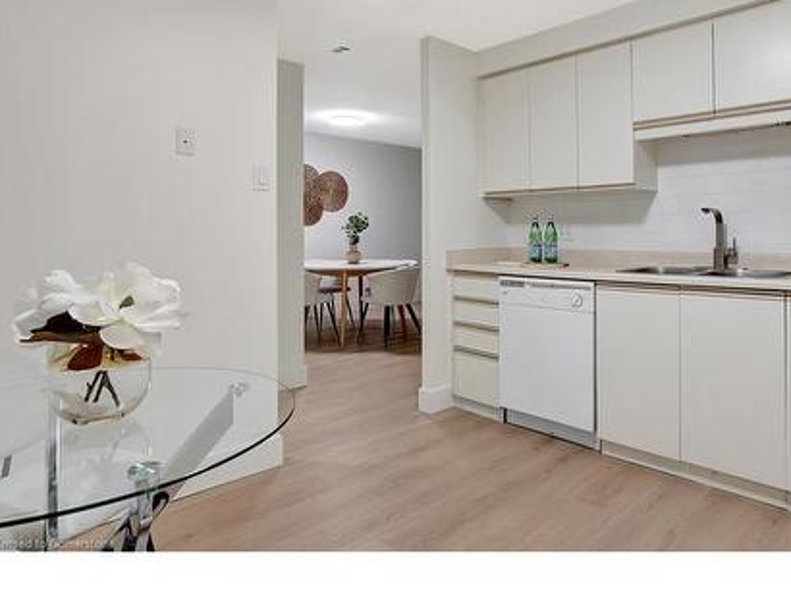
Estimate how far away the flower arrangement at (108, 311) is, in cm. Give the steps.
Edge pixels: (13, 326), (183, 311)
Real span ≈ 31.7 cm
Span in pixels = sqrt((183 - 13)^2 + (326 - 311)^2) = 171 px
Focal length ≈ 550 px
Depth = focal length * real span / span in pixels = 550 * 31.7 / 171 = 102.0 cm
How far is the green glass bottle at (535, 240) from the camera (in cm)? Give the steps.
Edge pixels: (534, 217), (534, 263)
Real span ≈ 29.6 cm
Span in pixels = 263 - 217 = 46 px
Depth = focal length * real span / span in pixels = 550 * 29.6 / 46 = 353.9 cm
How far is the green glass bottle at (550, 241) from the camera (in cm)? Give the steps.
Edge pixels: (550, 219), (550, 263)
Real span ≈ 28.0 cm
Span in pixels = 263 - 219 = 44 px
Depth = focal length * real span / span in pixels = 550 * 28.0 / 44 = 350.0 cm
